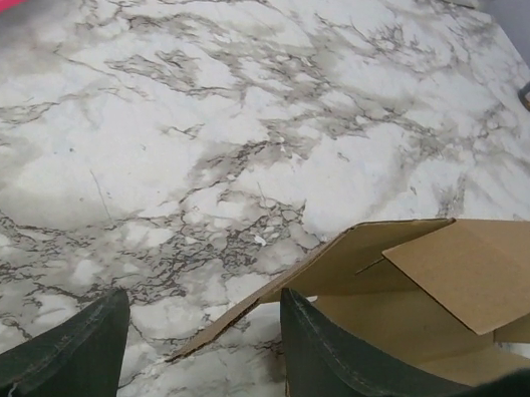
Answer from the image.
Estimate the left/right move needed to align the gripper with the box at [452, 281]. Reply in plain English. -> Best guess: 8.9 centimeters right.
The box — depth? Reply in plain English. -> About 15.4 centimeters from the camera.
